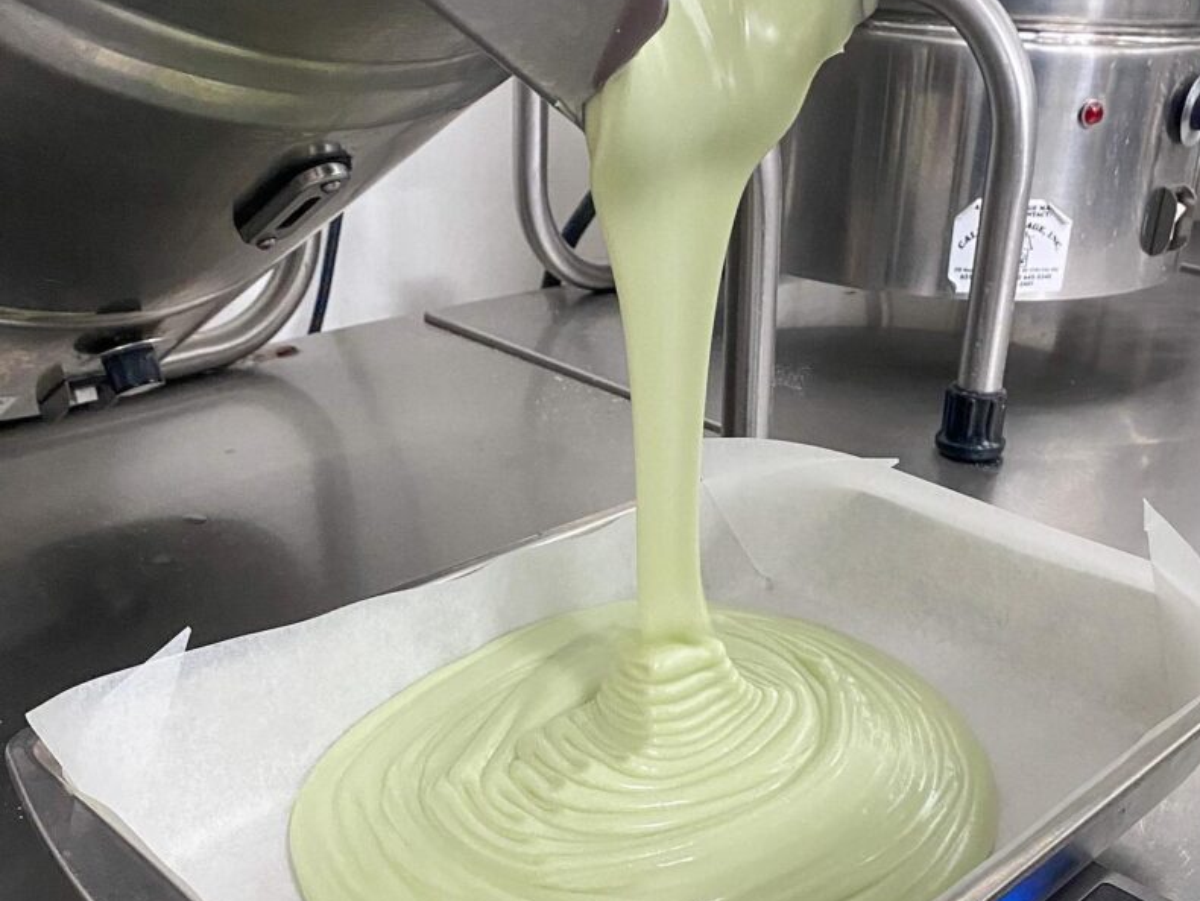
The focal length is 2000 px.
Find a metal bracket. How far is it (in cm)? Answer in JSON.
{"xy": [293, 199], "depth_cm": 77.6}
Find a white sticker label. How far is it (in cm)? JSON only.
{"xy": [1032, 252], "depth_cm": 105.3}
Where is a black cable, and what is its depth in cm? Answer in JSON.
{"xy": [325, 275], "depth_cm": 123.9}
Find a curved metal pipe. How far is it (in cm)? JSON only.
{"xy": [997, 193], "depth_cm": 97.9}
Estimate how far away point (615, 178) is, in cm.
75.5
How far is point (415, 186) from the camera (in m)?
1.289
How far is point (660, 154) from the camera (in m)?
0.758
